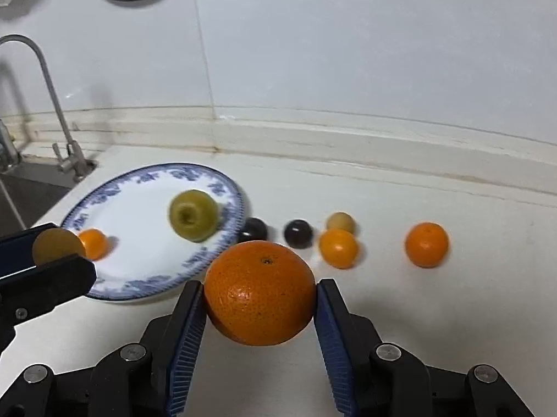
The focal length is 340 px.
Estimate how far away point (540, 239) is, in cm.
27.1
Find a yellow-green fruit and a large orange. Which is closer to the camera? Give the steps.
Yellow-green fruit: pixel (194, 212), depth ≈ 31.1 cm
Large orange: pixel (259, 289), depth ≈ 10.7 cm
Compare the depths: 10.7 < 31.1
Closer: large orange
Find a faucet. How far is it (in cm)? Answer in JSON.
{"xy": [72, 160], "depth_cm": 48.0}
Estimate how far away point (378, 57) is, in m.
0.34
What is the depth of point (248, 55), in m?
0.40
